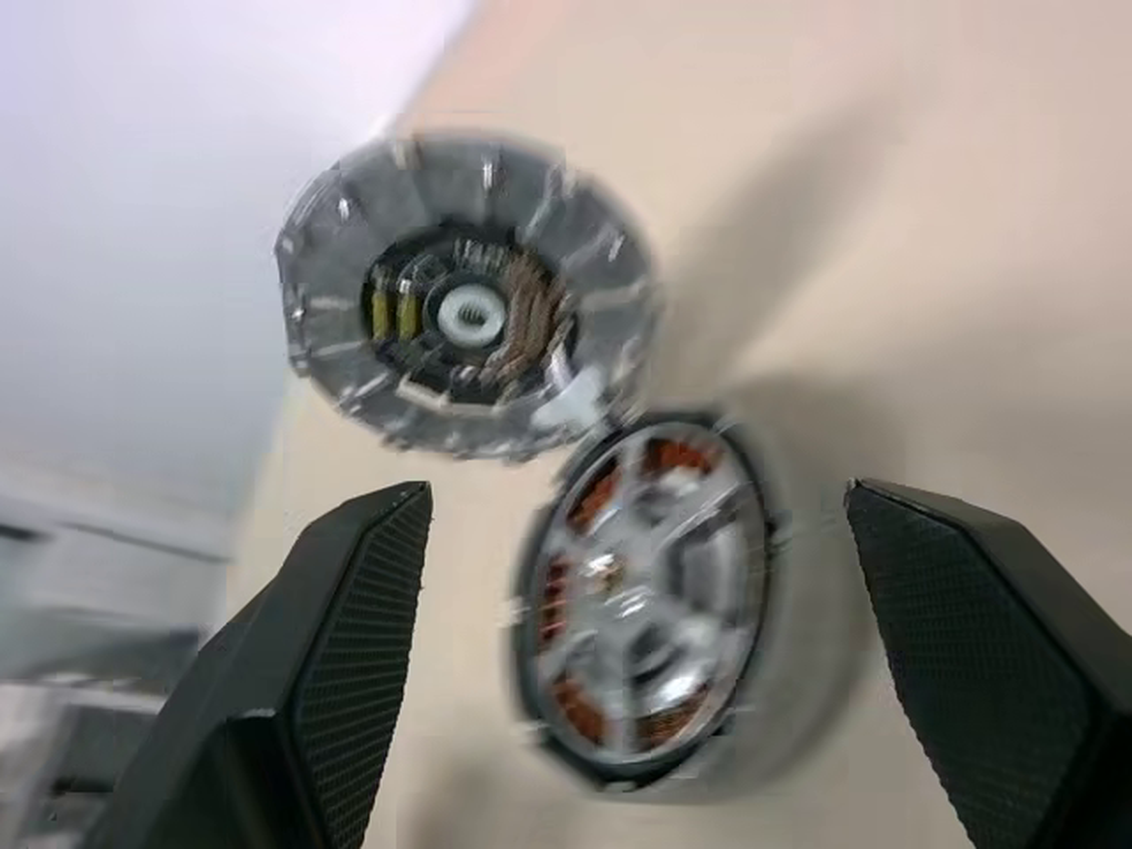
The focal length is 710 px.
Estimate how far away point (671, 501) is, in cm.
16.9
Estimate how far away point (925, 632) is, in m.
0.082
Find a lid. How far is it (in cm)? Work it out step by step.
Pixel: (469, 301)
Edges: (281, 287), (654, 305)
Size in pixels = sqrt((654 - 281)^2 + (305 - 287)^2) = 373 px
Physical size ≈ 8.6 cm
Depth = focal length * physical size / size in pixels = 710 * 8.6 / 373 = 16.4 cm
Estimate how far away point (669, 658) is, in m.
0.152
